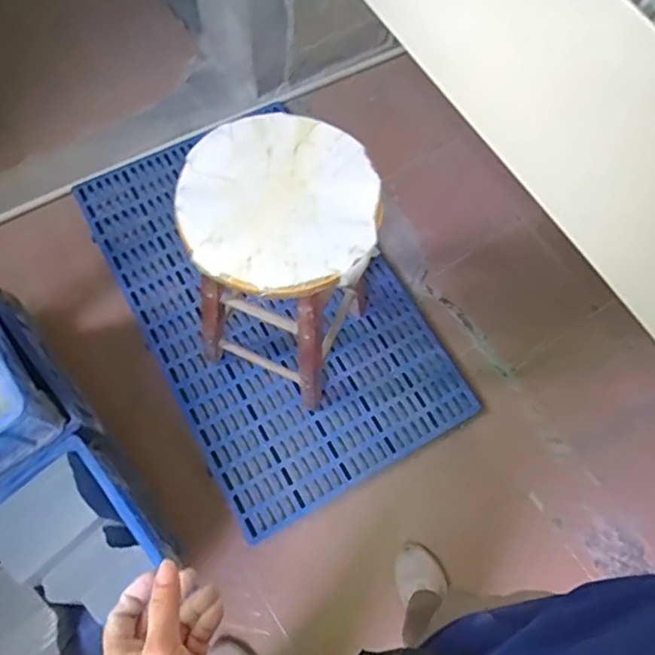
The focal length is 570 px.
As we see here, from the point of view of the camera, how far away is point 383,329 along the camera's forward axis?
138.5cm

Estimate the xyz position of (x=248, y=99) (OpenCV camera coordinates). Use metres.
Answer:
(-0.233, -0.669, 1.677)

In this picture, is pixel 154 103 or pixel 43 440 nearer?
pixel 43 440

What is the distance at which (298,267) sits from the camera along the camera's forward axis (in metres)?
0.773

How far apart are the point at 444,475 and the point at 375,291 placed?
1.528 ft

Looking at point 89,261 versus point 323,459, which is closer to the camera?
point 323,459

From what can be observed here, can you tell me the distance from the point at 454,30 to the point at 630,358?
83.5 centimetres

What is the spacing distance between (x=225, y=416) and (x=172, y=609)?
928mm

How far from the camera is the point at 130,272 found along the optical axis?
1.419 meters

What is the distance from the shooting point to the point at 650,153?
0.673 meters

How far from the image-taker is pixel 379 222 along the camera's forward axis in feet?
2.624

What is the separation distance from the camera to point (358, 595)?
1.214m

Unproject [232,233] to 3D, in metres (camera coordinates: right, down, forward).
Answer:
(-0.128, -0.127, 0.772)

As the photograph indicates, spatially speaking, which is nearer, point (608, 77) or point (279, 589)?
point (608, 77)

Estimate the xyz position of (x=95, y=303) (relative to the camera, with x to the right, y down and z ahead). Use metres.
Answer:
(-0.648, -0.068, 1.597)

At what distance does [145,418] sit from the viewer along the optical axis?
5.163 ft

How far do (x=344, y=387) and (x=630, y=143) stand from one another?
0.800 metres

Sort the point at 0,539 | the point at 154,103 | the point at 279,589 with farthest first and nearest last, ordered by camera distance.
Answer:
the point at 154,103
the point at 279,589
the point at 0,539

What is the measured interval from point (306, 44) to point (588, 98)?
3.493ft

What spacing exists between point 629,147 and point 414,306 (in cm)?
73.7

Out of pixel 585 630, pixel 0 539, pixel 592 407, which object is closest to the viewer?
pixel 585 630

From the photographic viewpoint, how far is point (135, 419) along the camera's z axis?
157.8 centimetres

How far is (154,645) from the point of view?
1.193 feet
